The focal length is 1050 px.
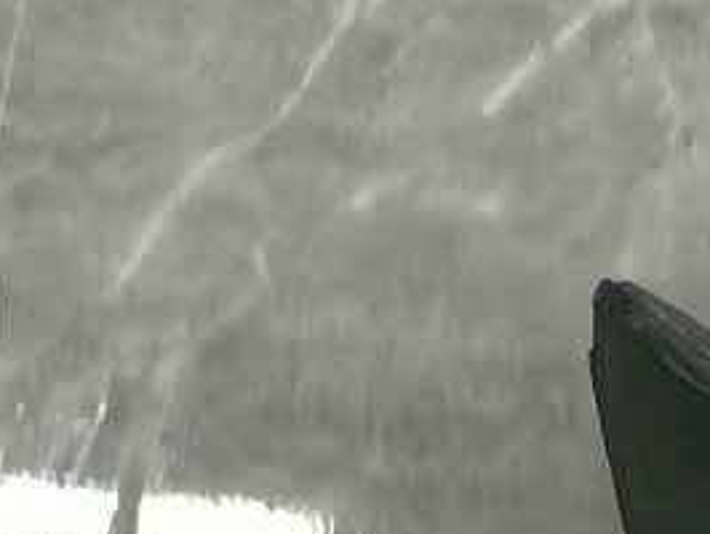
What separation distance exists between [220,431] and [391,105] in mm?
92

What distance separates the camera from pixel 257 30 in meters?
0.27

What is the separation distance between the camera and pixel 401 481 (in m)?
0.23

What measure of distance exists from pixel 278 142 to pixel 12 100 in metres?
0.07

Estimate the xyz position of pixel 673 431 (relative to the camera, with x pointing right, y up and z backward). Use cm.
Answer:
(3.5, -1.8, -11.7)

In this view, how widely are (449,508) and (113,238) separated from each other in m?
0.10

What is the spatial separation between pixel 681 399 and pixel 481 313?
132 millimetres

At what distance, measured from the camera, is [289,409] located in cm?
23.5

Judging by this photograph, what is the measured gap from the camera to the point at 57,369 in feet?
0.77

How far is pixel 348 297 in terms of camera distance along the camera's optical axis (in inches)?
9.67

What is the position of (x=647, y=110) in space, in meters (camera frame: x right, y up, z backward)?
(0.076, 0.041, -0.270)

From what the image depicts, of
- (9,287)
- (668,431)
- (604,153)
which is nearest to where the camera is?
(668,431)

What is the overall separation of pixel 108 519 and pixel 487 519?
8.1cm

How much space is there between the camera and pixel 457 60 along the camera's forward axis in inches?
10.67

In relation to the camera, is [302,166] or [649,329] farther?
[302,166]

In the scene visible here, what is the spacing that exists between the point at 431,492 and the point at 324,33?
0.12m

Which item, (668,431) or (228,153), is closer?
(668,431)

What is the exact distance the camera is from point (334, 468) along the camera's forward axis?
0.23 m

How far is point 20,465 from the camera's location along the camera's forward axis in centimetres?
22.7

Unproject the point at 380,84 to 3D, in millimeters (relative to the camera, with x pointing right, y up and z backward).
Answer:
(6, 47, -267)

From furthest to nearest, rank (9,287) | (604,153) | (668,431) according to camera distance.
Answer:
(604,153) > (9,287) > (668,431)

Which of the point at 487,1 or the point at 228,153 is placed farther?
the point at 487,1

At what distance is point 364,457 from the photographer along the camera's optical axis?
9.16 inches
